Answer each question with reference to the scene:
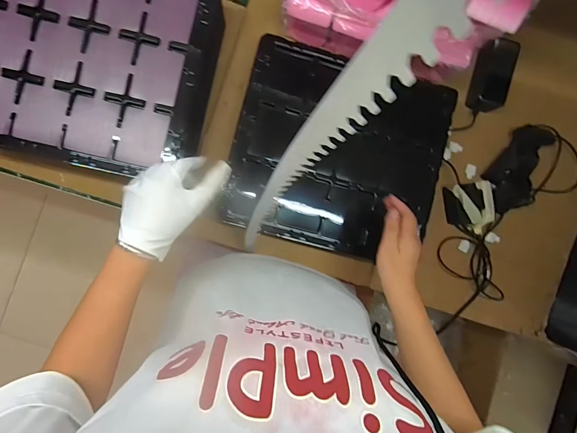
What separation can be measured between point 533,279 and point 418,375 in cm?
41.7

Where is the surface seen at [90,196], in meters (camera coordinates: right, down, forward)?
(-0.394, -0.040, 0.654)

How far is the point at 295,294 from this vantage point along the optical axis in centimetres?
43.3

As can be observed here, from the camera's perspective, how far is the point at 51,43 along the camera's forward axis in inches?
20.18

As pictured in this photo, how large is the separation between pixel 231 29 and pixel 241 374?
61.9cm

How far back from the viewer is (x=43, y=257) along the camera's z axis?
4.378 ft

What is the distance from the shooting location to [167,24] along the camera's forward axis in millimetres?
533

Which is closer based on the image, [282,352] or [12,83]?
[282,352]

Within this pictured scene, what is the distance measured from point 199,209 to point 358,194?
12.18 inches

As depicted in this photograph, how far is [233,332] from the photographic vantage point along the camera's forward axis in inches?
12.08

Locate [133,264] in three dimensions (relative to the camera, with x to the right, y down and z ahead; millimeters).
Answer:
(-193, 59, 416)

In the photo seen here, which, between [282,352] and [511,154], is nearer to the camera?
[282,352]

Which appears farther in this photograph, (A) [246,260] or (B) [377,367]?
(A) [246,260]

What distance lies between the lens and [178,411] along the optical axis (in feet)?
0.763

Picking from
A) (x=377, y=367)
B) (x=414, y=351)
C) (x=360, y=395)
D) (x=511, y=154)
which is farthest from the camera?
(x=511, y=154)

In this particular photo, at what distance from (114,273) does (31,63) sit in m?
0.383

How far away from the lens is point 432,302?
28.59 inches

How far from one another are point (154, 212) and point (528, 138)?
69.9 centimetres

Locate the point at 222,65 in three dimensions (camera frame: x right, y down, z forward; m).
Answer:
(-0.132, -0.297, 0.655)

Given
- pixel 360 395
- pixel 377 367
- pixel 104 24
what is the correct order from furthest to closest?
pixel 104 24 → pixel 377 367 → pixel 360 395

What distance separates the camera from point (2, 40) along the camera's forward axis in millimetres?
499

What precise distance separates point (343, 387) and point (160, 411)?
133mm

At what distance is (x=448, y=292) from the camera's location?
71.4 centimetres
